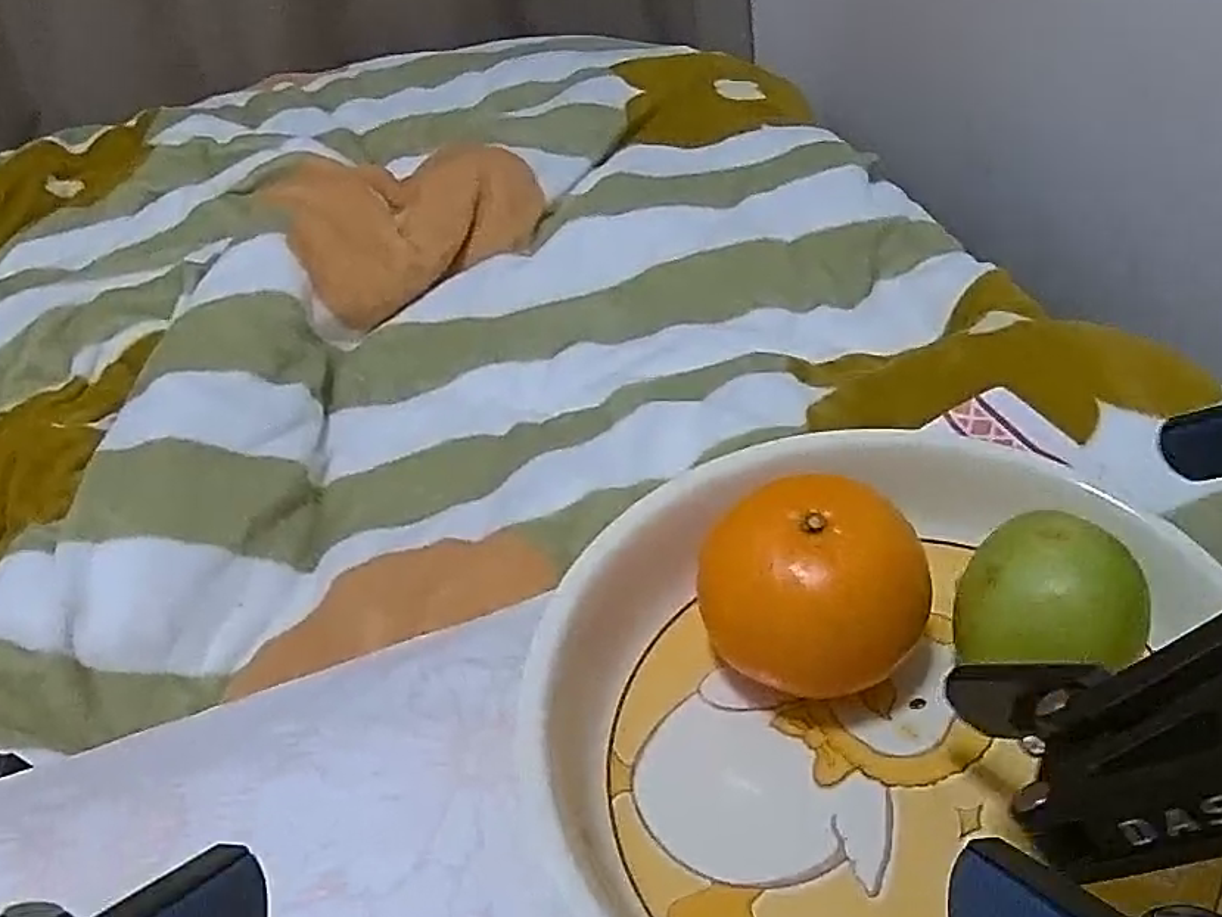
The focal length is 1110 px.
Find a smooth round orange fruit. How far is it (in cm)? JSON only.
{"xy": [817, 593], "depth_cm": 25.7}
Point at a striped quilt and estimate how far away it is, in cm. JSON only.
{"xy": [39, 453], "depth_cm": 61.5}
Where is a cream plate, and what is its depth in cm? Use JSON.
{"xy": [752, 858], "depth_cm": 25.3}
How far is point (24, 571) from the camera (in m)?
0.52
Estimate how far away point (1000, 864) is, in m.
0.13
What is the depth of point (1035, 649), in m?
0.25
